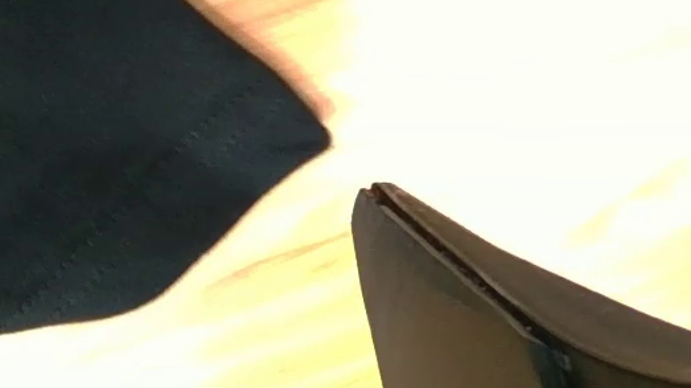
Q1. How long would a straight line from point column 675, row 360 to point column 353, row 8 be, in cm?
A1. 11.4 cm

Q2. What's the depth to point column 353, row 8, in cm?
A2. 17.8 cm

Q3. Tell me the distance from the viewpoint to point column 84, row 368. Measure in cm.
A3. 23.0 cm

Q4. Distance, point column 9, row 129 to point column 117, row 56, in cm?
A4. 3.1 cm

